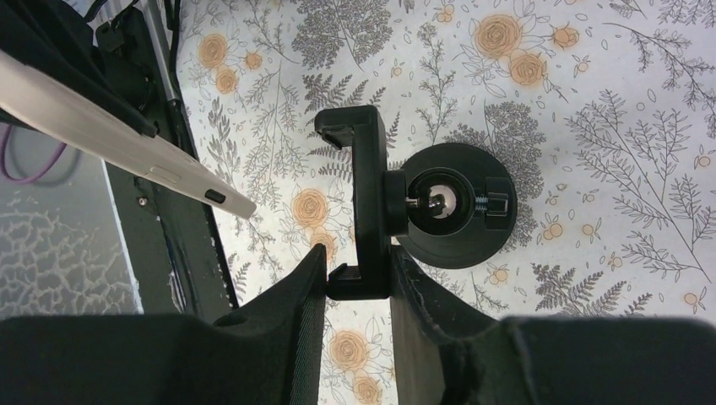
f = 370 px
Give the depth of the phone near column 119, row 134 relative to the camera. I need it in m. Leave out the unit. 0.131
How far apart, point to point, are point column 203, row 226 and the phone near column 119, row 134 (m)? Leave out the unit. 0.297
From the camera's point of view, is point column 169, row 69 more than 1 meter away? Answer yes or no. no
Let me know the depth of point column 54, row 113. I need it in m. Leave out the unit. 0.112
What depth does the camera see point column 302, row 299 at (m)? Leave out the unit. 0.088
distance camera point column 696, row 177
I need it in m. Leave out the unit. 0.282
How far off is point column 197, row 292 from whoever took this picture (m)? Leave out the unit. 0.412
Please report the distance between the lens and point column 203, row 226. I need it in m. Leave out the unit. 0.409
